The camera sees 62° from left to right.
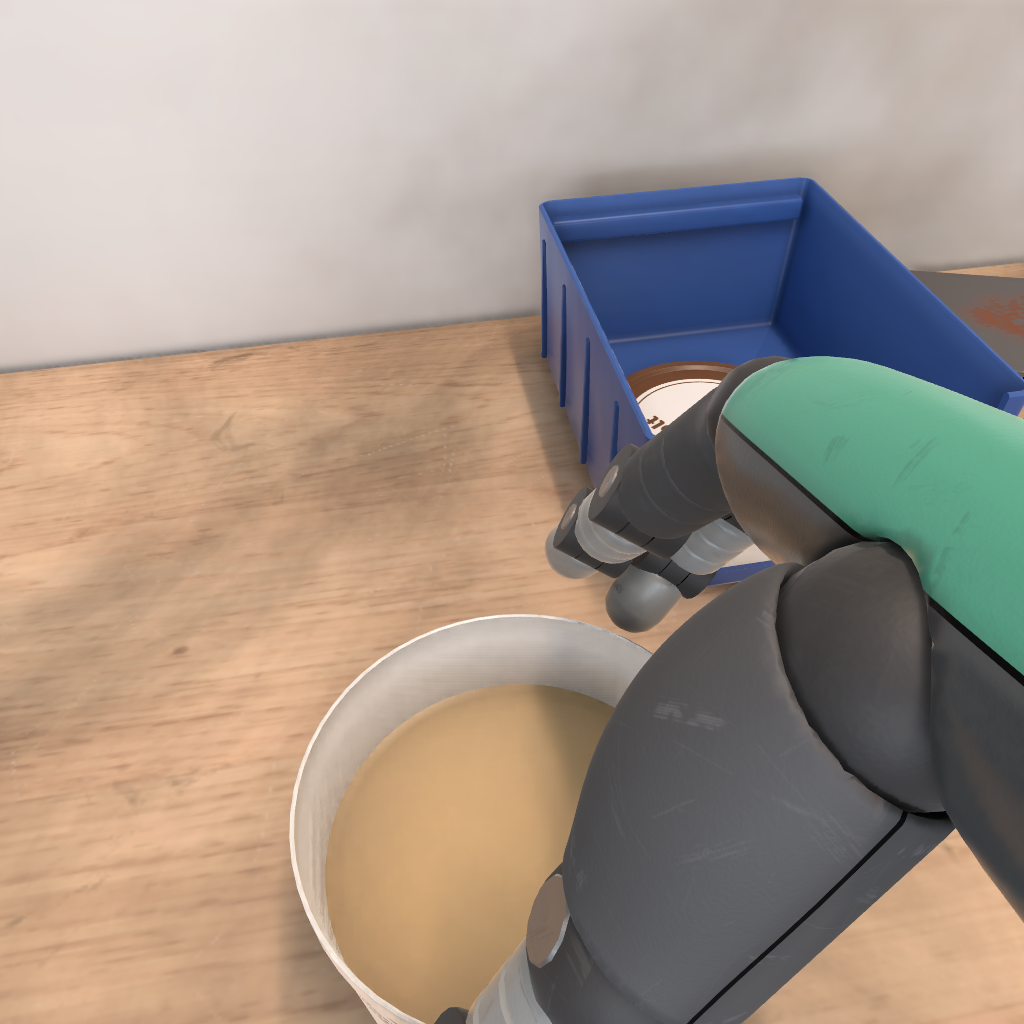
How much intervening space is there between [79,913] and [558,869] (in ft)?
0.732

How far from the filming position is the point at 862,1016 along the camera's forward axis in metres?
0.251

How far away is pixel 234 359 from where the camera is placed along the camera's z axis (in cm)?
50.3

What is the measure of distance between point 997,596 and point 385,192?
0.445m

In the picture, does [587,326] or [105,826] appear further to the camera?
[587,326]

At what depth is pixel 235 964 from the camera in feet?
0.866

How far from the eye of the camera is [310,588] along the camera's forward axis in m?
0.374

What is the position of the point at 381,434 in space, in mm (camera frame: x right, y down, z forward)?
(-68, -41, 450)

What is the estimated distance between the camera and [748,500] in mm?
131

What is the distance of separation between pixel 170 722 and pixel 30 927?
7.8 cm

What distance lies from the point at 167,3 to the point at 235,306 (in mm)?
155

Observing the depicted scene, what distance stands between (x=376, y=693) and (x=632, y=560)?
3.16 inches

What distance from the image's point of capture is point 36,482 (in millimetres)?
427

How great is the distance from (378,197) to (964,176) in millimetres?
356

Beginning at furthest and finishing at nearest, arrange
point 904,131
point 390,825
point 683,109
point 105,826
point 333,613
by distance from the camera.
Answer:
point 904,131
point 683,109
point 333,613
point 105,826
point 390,825

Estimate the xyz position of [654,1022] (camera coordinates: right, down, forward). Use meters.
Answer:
(0.018, 0.065, 0.109)

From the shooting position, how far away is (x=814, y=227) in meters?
0.457

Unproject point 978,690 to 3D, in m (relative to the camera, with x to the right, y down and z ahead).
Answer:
(0.042, 0.016, 0.078)

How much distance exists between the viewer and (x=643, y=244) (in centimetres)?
46.7

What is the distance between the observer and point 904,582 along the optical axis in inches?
3.57

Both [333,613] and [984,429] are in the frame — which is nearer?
[984,429]

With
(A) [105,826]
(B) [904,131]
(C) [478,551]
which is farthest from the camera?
(B) [904,131]

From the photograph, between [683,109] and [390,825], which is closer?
[390,825]
